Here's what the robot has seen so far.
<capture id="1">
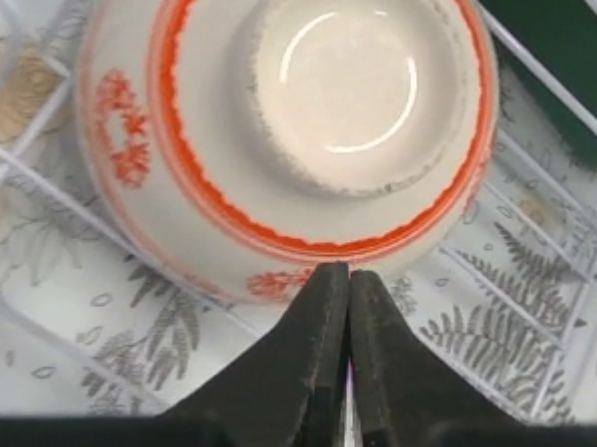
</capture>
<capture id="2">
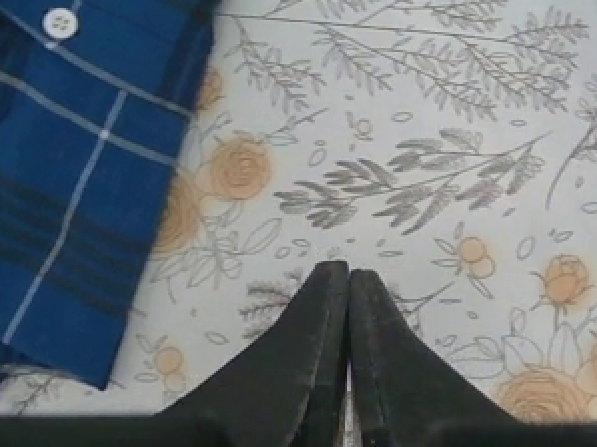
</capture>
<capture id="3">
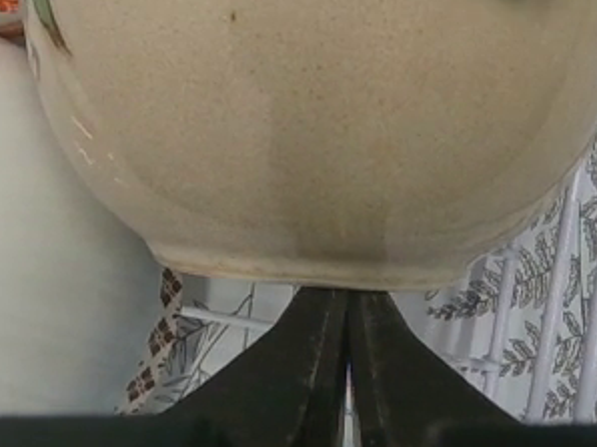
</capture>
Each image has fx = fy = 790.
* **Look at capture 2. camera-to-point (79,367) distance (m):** 0.342
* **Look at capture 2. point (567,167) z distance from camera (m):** 0.306
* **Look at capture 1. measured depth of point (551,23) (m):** 0.268
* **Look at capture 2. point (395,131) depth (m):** 0.324
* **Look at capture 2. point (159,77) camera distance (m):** 0.322
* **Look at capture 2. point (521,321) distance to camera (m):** 0.310
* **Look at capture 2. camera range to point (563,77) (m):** 0.306
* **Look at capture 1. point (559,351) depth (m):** 0.309
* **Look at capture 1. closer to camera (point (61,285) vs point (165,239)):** point (165,239)
